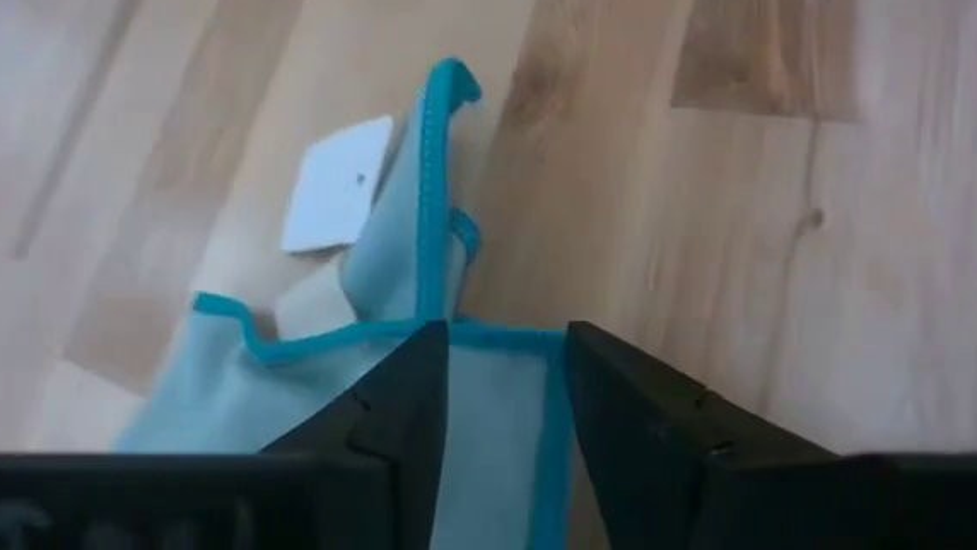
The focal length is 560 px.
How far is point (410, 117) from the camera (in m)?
0.161
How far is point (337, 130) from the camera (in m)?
0.177
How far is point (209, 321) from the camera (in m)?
0.161
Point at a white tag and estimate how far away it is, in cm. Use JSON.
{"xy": [344, 157], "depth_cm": 17.1}
